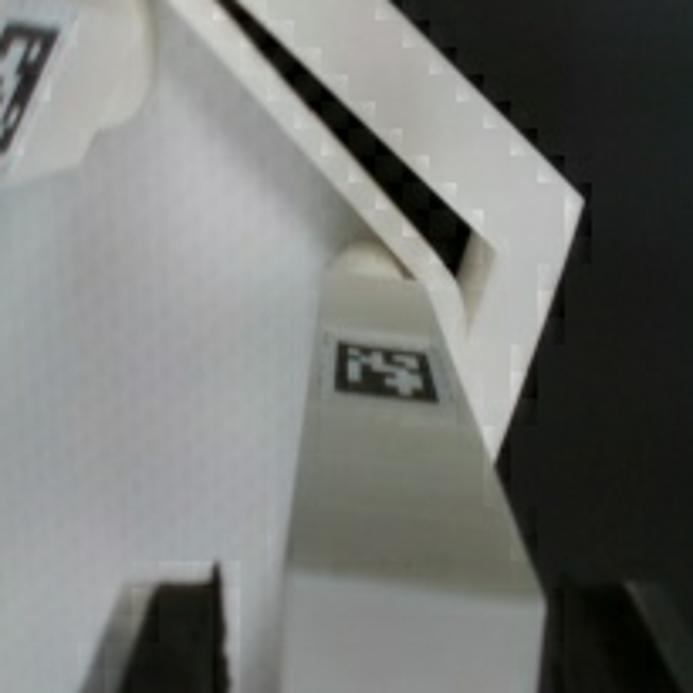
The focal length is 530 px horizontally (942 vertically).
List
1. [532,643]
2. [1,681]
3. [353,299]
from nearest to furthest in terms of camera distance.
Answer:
1. [532,643]
2. [353,299]
3. [1,681]

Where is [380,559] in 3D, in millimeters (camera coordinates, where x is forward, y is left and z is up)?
(67, -4, -15)

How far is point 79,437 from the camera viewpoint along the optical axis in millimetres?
199

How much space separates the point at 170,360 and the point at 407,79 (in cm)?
10.2

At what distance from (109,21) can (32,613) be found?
0.14 m

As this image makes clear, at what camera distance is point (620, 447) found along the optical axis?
0.21m

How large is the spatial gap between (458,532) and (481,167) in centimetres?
10.8

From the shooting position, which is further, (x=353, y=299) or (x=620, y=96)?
(x=620, y=96)

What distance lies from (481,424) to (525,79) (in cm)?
7.2

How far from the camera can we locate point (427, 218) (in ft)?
0.63

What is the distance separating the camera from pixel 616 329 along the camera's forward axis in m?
0.20

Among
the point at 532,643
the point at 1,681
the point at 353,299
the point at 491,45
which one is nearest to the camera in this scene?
the point at 532,643

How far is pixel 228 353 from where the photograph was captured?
19.7 cm

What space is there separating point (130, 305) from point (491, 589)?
16.2cm

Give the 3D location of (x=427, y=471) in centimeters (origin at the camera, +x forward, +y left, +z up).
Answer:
(8.4, -1.3, -1.1)

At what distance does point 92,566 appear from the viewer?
206 millimetres

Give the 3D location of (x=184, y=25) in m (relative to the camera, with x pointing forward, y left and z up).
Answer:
(0.180, 0.054, 0.061)

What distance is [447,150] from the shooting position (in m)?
0.17

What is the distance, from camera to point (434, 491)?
0.260 ft

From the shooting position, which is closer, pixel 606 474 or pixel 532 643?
pixel 532 643

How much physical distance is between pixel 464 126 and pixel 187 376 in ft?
0.36

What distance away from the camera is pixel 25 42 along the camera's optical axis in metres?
0.10

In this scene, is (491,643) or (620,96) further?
(620,96)
